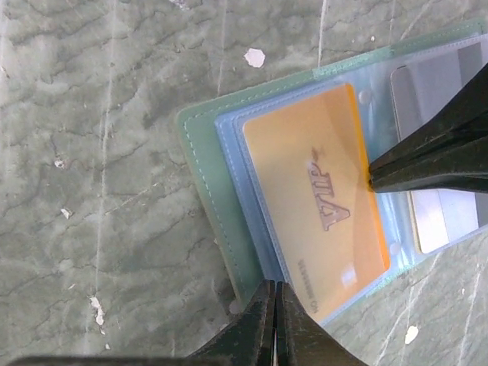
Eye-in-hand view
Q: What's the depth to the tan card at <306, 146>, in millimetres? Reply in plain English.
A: The camera is separated from the tan card at <306, 146> by 149 millimetres.
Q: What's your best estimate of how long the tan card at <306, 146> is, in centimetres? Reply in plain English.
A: The longest side of the tan card at <306, 146> is approximately 8.4 centimetres.
